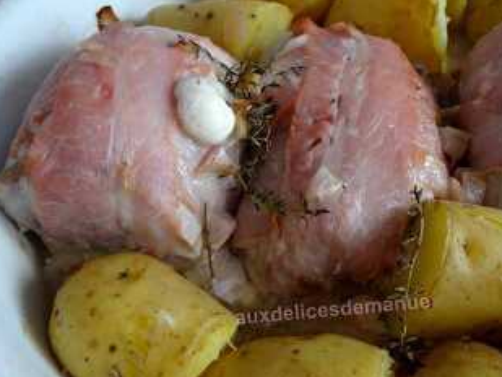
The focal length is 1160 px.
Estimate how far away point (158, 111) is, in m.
0.34
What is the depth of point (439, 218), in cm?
32.1
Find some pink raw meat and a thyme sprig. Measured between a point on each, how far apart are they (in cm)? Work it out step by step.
Pink raw meat: pixel (338, 163), depth ≈ 33.7 cm
Thyme sprig: pixel (403, 288), depth ≈ 32.2 cm
Gap in the image plane ≈ 3.9 cm
Depth gap = 33.7 − 32.2 = 1.5 cm
Total distance = √(gap in the image plane² + depth gap²) = √(3.9² + 1.5²) = 4.2 cm
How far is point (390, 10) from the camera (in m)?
0.39
